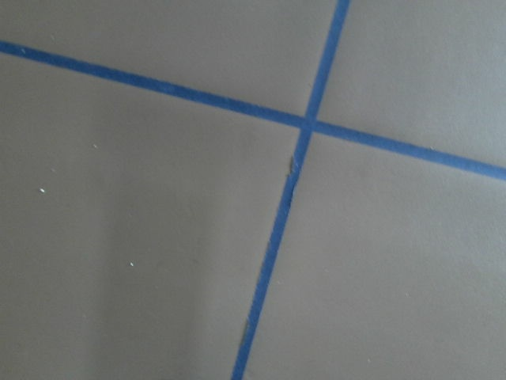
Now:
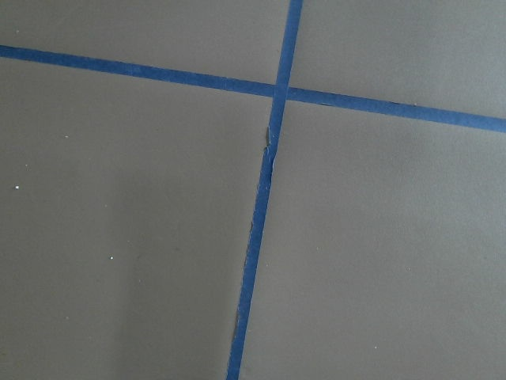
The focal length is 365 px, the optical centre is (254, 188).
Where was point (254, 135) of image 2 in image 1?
[279, 163]
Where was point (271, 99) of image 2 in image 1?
[298, 130]
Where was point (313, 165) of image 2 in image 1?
[331, 195]
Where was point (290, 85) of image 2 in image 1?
[318, 118]
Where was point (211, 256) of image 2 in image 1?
[228, 270]
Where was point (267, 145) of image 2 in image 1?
[290, 172]
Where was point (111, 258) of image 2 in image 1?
[130, 264]
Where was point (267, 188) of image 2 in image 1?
[286, 213]
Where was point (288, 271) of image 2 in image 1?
[298, 289]
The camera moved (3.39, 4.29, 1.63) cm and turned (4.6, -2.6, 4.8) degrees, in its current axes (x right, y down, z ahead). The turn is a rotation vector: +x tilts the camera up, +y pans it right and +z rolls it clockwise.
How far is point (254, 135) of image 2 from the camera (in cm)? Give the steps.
Same point in image 1: (279, 163)
Lens distortion: small
Without the rotation = (279, 163) rotated by (-4.6, 2.6, -4.8) degrees = (295, 190)
Parallax in y = 190 - 135 = 55 px
Pixels from centre = 190 - 188 = 2 px
Depth = (focal length × move down - pixels from centre × move ahead) / parallax = (365 × 4.29 - 2 × 1.63) / 55 = (1565.85 - 3.26) / 55 = 1562.59 / 55 = 28.4 cm
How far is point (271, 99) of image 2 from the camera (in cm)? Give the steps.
Same point in image 1: (298, 130)
Lens distortion: small
Without the rotation = (298, 130) rotated by (-4.6, 2.6, -4.8) degrees = (311, 155)
Parallax in y = 155 - 99 = 56 px
Pixels from centre = 155 - 188 = -33 px
Depth = (focal length × move down - pixels from centre × move ahead) / parallax = (365 × 4.29 - (-33) × 1.63) / 56 = (1565.85 - (-53.79)) / 56 = 1619.64 / 56 = 28.9 cm
